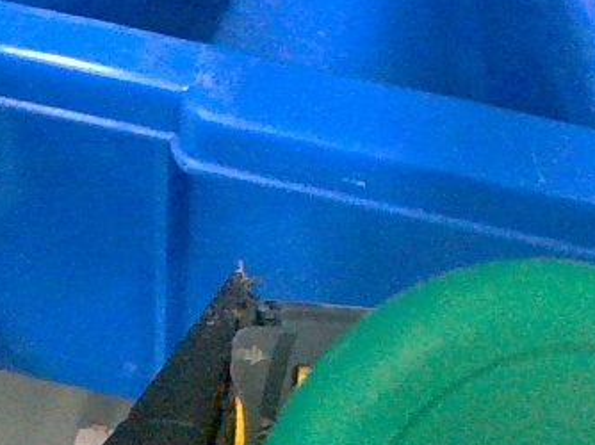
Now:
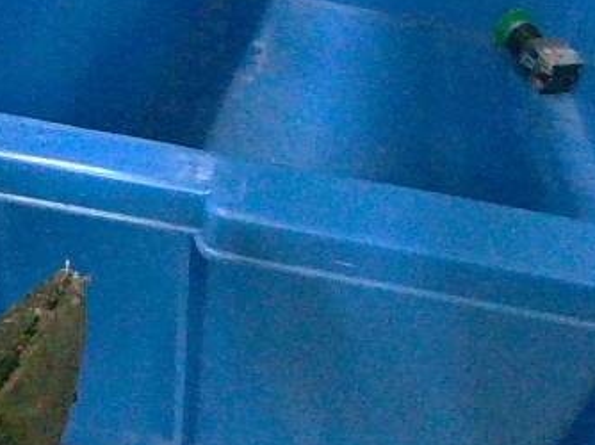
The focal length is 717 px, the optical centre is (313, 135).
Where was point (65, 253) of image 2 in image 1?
[25, 165]
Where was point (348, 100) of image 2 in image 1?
[361, 17]
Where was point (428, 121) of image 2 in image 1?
[446, 42]
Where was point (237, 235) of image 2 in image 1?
[221, 143]
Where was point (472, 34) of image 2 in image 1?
out of view
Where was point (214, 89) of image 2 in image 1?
[217, 0]
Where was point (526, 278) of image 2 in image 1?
[580, 207]
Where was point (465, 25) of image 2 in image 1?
out of view
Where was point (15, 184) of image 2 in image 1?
out of view
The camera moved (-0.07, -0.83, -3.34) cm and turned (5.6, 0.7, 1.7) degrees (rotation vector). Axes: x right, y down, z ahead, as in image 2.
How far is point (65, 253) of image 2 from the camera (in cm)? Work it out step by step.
Same point in image 1: (25, 165)
Lens distortion: small
With the camera's turn undone = (25, 165) rotated by (-5.6, -0.7, -1.7) degrees = (14, 245)
Parallax in x = 14 - 65 = -51 px
Pixels from centre = 14 - 313 = -299 px
Depth = (focal length * move right - pixels from centre * move ahead) / parallax = (717 * (-0.07) - (-299) * (-3.34)) / (-51) = (-50.19 - 998.66) / (-51) = -1048.85 / (-51) = 20.6 cm
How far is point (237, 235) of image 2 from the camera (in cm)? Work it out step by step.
Same point in image 1: (221, 143)
Lens distortion: small
With the camera's turn undone = (221, 143) rotated by (-5.6, -0.7, -1.7) degrees = (213, 216)
Parallax in x = 213 - 237 = -24 px
Pixels from centre = 213 - 313 = -100 px
Depth = (focal length * move right - pixels from centre * move ahead) / parallax = (717 * (-0.07) - (-100) * (-3.34)) / (-24) = (-50.19 - 334) / (-24) = -384.19 / (-24) = 16.0 cm
